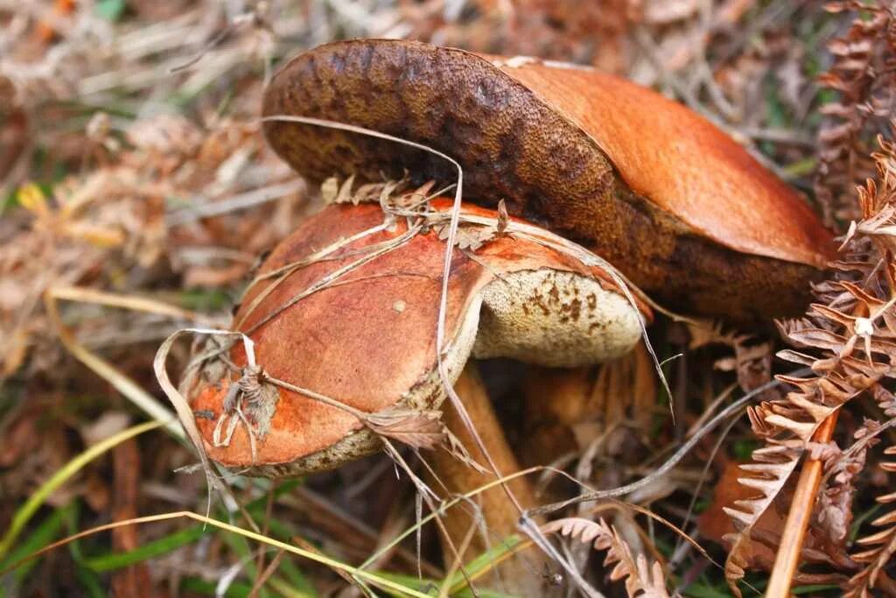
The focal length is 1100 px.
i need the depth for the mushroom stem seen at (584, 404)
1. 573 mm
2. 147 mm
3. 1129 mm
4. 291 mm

4

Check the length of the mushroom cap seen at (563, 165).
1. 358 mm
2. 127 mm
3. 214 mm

2

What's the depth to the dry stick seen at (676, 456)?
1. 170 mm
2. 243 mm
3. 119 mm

2

